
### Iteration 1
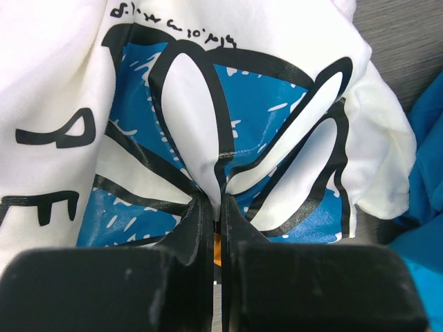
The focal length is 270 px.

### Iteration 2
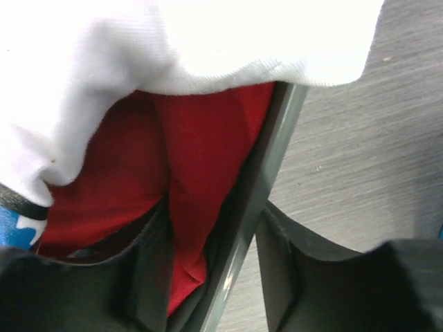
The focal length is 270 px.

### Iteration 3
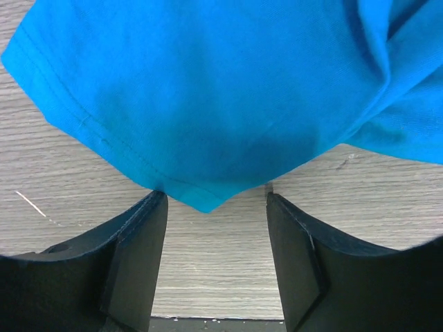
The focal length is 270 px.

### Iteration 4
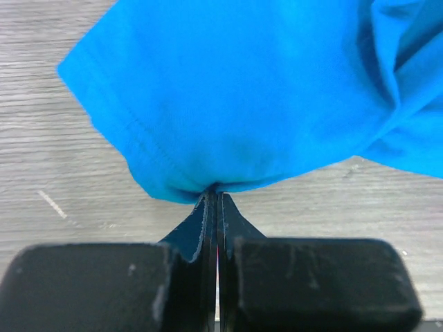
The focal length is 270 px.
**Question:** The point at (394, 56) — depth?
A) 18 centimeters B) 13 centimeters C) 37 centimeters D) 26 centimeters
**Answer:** B

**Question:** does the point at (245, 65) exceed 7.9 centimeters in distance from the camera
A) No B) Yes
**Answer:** B

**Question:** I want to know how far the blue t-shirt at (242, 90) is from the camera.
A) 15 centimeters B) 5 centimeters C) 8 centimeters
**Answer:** A

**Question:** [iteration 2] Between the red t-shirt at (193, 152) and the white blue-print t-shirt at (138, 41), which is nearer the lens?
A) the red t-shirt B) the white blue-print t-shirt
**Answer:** B

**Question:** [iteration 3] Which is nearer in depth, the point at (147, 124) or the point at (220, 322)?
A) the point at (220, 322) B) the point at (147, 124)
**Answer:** B

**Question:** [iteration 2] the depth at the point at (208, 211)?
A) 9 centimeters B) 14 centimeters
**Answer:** B

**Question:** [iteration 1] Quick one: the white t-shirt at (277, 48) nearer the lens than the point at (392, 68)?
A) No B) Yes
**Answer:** B

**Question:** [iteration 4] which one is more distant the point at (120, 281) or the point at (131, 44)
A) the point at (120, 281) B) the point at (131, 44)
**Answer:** B

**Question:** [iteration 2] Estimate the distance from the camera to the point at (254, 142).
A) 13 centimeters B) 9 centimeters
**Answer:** A

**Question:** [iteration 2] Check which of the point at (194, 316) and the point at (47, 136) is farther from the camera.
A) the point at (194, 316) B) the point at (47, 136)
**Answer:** A

